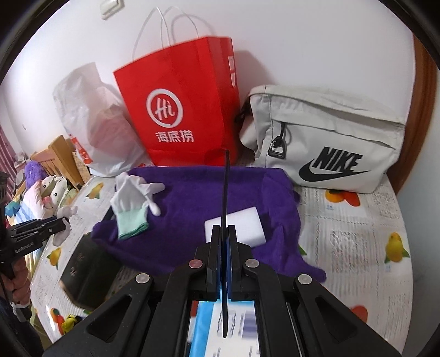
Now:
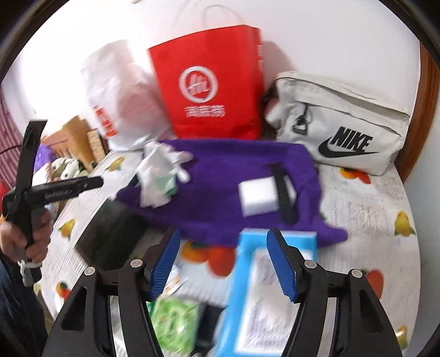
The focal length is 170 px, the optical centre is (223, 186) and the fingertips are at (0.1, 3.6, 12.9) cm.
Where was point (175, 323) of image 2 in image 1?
out of view
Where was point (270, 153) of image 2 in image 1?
[245, 181]
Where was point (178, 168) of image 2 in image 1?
[149, 201]
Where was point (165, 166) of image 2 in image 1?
[136, 199]
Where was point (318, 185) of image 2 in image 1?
[296, 217]
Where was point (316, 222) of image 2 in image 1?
[291, 263]
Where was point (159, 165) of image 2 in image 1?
[130, 198]
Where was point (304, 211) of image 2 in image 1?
[277, 252]
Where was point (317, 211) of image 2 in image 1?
[295, 247]
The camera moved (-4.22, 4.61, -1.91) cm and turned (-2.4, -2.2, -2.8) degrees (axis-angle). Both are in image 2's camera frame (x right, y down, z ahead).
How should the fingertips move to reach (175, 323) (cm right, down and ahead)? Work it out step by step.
In image 1: out of view, so can't triangulate
Depth ≈ 14.7 cm
Right of the camera ≈ -5.7 cm
Down from the camera ≈ 16.3 cm
From the fingertips = (right, down, depth) − fingertips = (-5.7, 16.3, 14.7) − (0.1, 3.6, 12.9) = (-5.8, 12.7, 1.8) cm
Between the fingers? no
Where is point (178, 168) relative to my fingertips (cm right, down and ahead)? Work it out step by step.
In image 1: (149, 201)
Lens distortion: too large to triangulate
Depth ≈ 33.3 cm
Right of the camera ≈ -9.2 cm
Down from the camera ≈ -3.8 cm
From the fingertips = (right, down, depth) − fingertips = (-9.2, -3.8, 33.3) − (0.1, 3.6, 12.9) = (-9.3, -7.4, 20.4) cm
Between the fingers? no
